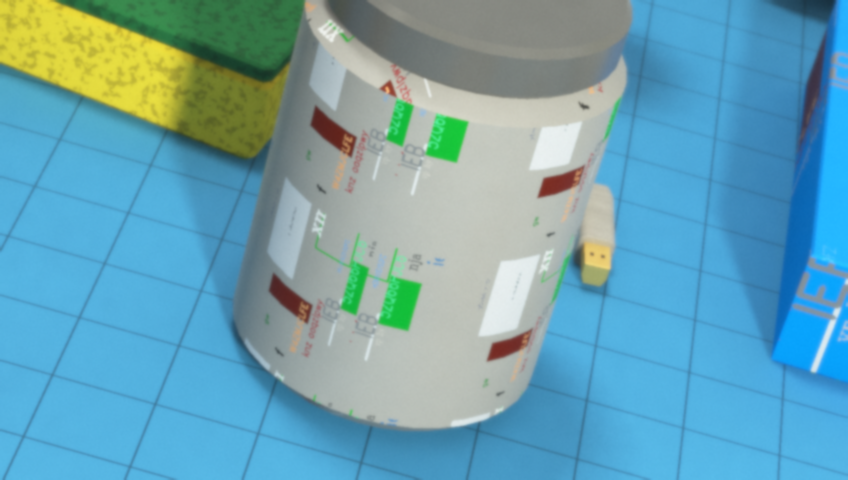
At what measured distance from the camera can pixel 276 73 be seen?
2.680 feet

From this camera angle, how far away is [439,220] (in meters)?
0.691

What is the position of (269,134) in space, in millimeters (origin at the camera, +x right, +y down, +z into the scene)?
(-48, -33, 839)

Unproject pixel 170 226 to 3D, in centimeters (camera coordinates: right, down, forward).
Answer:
(-7.4, -0.4, 79.2)

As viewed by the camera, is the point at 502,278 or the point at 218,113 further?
the point at 218,113

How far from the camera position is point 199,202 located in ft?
2.644

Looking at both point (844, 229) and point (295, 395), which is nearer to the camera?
point (295, 395)

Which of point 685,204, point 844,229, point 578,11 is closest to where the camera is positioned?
point 578,11

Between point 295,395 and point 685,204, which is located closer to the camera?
point 295,395

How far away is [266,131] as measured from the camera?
833 mm

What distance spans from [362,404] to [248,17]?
163 mm

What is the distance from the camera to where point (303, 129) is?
702mm

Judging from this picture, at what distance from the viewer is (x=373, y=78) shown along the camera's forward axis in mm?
679

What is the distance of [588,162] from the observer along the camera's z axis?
70.4cm

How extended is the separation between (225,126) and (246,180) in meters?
0.018

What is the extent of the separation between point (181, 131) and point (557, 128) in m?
0.184

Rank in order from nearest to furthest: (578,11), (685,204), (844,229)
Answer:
(578,11)
(844,229)
(685,204)

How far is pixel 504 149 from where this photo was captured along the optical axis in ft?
2.234

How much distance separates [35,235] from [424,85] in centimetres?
15.1

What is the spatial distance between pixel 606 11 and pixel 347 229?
0.088m

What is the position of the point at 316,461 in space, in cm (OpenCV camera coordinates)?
(-2.9, 5.9, 71.6)

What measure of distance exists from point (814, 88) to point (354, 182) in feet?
0.912

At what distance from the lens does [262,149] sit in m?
0.839
